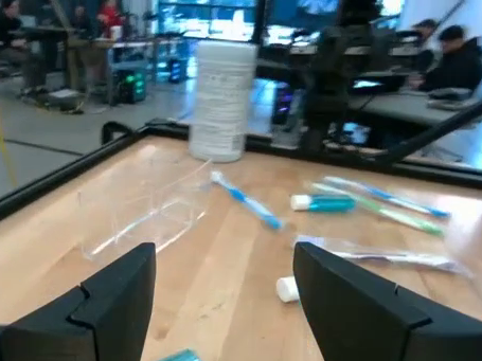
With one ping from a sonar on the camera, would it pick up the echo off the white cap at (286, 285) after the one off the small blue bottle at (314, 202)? no
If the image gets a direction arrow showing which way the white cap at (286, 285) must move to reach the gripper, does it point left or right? left
